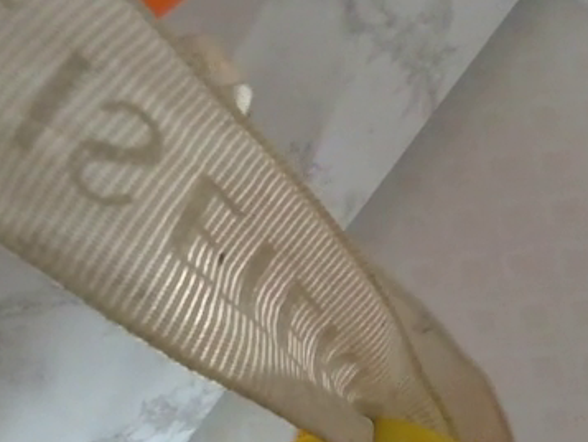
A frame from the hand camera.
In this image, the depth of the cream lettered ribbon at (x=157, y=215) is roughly 65 mm.
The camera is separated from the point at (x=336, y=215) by 575 mm.
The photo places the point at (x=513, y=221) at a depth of 620 mm.
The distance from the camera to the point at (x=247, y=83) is 350 mm.
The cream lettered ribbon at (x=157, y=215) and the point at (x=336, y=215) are 513 mm apart.
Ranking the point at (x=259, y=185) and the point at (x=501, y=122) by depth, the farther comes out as the point at (x=501, y=122).
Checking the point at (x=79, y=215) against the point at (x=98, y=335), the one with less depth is the point at (x=79, y=215).
